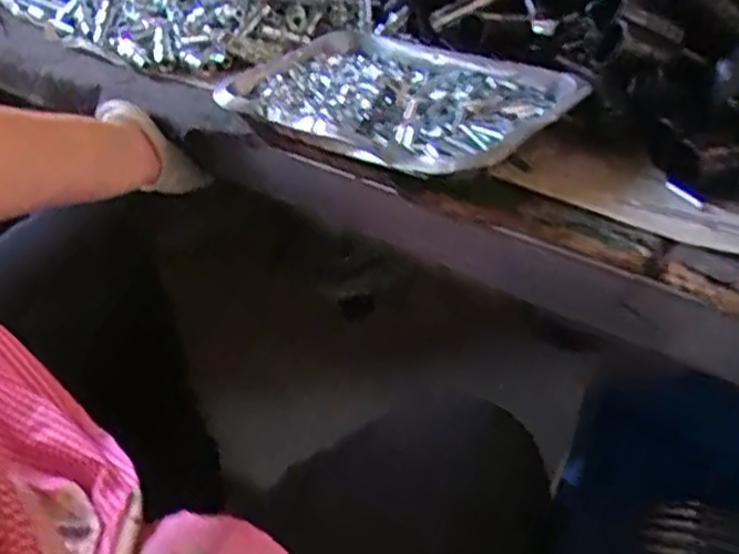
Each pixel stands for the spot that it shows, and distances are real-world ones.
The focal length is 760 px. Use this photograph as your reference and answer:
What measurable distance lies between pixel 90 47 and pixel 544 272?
553 millimetres

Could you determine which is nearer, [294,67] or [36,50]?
[294,67]

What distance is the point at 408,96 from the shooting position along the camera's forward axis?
580 mm

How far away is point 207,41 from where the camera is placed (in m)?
0.719

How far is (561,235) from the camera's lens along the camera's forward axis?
46.2 cm

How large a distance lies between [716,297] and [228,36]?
52.0 cm

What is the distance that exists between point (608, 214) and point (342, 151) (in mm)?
189

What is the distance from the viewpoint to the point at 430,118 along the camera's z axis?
1.839 feet

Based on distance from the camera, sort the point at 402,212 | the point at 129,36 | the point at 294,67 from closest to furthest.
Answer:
the point at 402,212
the point at 294,67
the point at 129,36

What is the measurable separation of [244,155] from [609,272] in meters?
0.320

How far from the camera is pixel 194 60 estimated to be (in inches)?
27.91

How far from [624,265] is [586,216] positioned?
0.131 feet

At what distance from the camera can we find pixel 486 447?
473 millimetres

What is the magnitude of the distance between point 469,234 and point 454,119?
0.338 ft

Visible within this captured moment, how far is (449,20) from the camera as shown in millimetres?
684

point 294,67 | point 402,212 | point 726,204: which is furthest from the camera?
point 294,67

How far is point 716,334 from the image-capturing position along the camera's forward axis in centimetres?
41.8

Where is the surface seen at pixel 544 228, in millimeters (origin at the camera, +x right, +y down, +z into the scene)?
(106, -29, 461)

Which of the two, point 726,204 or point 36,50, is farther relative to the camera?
point 36,50

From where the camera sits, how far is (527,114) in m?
0.552

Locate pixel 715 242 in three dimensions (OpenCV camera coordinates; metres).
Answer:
(0.198, -0.020, 0.435)

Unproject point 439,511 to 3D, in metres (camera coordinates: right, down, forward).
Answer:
(0.041, 0.138, 0.448)

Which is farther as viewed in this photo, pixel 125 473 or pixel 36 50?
pixel 36 50
